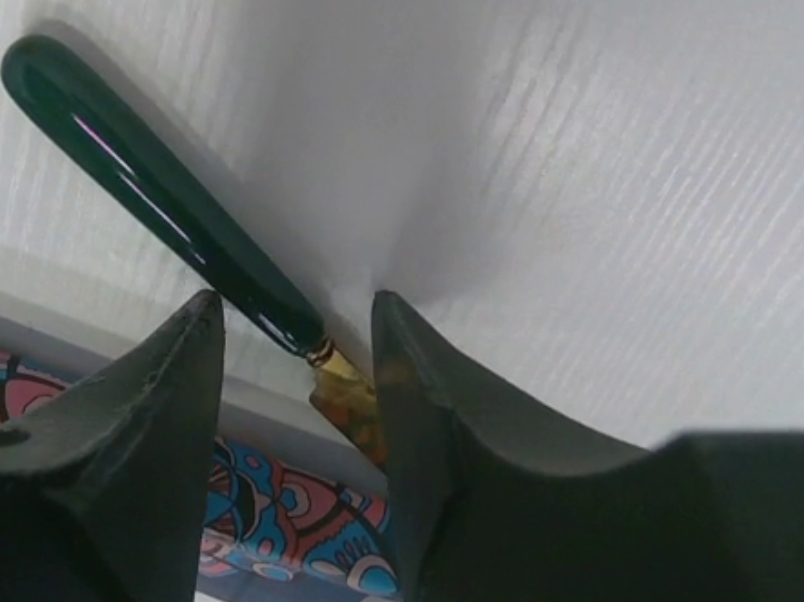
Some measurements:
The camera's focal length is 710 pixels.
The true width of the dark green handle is 13 mm.
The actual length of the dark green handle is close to 84 mm.
